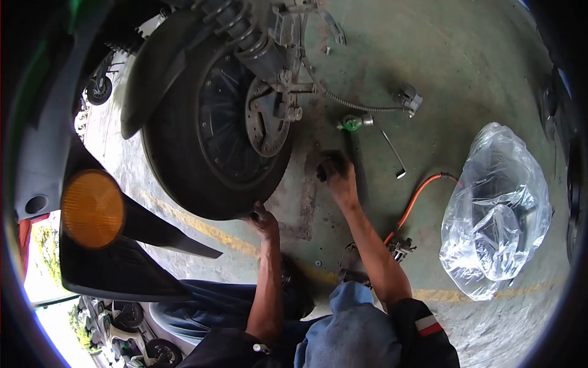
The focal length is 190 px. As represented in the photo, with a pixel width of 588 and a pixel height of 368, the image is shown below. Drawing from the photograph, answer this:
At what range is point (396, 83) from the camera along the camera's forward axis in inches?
18.18

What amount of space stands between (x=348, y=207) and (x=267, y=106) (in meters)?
0.25

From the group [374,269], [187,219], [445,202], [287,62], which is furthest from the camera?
[187,219]

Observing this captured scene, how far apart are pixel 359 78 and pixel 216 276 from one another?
3.168ft

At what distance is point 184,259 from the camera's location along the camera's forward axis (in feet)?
2.73

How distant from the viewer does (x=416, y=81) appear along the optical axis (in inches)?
17.16

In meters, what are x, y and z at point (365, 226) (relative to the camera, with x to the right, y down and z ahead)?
(0.146, 0.090, 0.363)

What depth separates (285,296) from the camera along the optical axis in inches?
19.87

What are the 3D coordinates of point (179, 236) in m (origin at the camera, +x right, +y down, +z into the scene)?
(-0.139, 0.066, 0.191)

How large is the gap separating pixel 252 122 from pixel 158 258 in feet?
3.96

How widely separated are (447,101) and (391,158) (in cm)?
28.6

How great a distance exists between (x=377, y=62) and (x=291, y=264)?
2.405 feet

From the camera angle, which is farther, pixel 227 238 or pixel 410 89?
pixel 227 238

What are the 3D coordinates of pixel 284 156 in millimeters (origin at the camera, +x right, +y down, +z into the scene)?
(-28, -71, 510)

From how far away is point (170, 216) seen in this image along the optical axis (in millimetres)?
846

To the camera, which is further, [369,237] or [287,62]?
[369,237]

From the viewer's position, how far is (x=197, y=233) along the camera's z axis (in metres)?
0.76

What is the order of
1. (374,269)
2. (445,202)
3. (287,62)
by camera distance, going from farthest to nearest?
(445,202) → (374,269) → (287,62)

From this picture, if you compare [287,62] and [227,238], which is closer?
[287,62]

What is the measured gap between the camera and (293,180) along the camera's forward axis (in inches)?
23.46

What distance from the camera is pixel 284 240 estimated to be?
0.61 meters

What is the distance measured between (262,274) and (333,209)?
0.27m

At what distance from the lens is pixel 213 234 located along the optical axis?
0.73 metres
